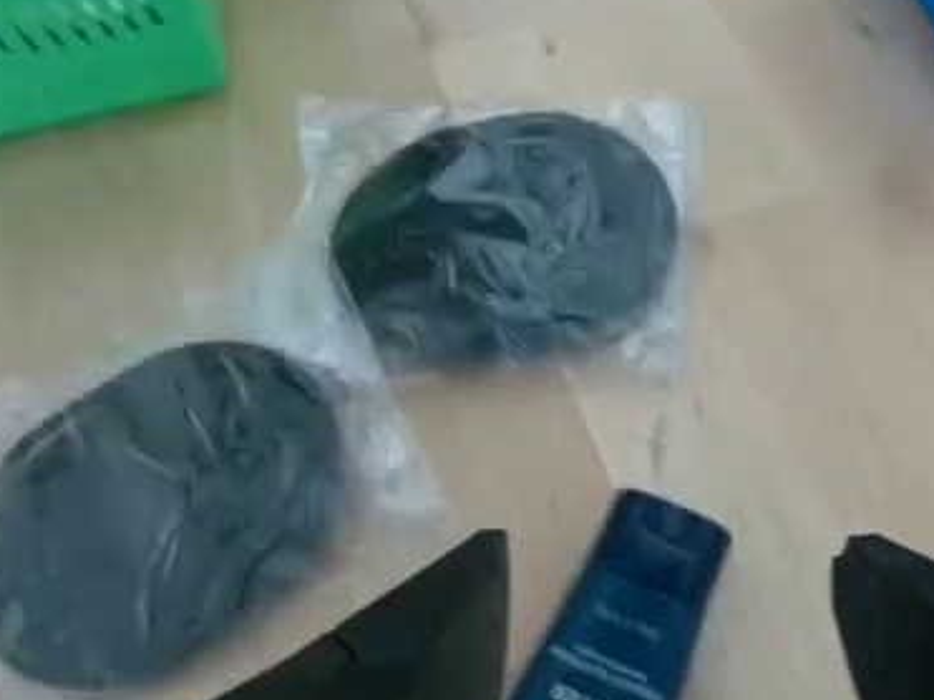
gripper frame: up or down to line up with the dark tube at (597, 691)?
down
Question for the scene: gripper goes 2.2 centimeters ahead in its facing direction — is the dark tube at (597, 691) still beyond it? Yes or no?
yes
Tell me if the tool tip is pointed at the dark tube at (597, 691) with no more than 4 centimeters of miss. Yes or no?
no
